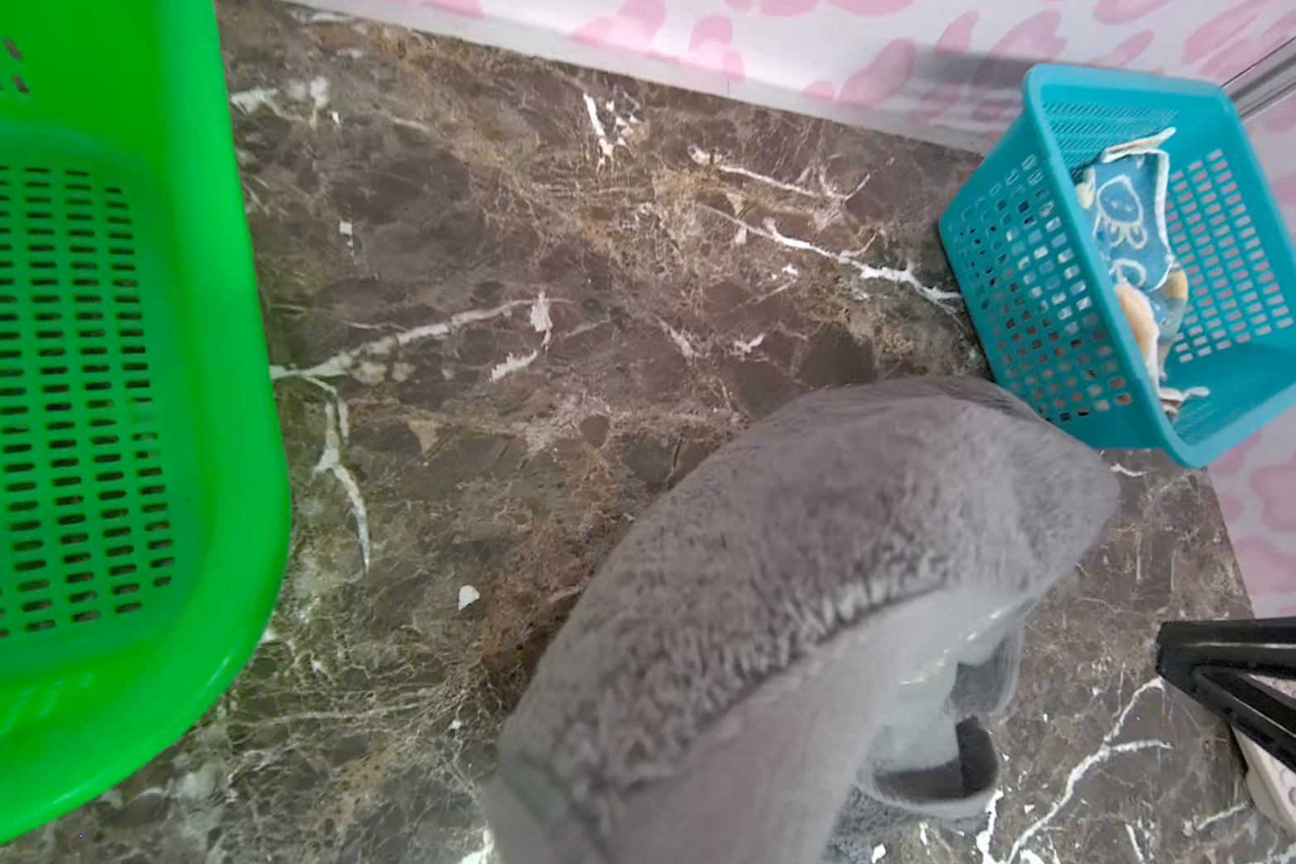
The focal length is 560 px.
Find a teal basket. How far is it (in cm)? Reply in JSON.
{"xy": [1253, 350], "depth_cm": 51.5}
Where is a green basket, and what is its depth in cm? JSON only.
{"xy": [88, 477], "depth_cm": 20.2}
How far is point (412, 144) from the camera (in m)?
0.287
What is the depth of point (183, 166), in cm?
15.5
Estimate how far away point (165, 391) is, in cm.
21.7
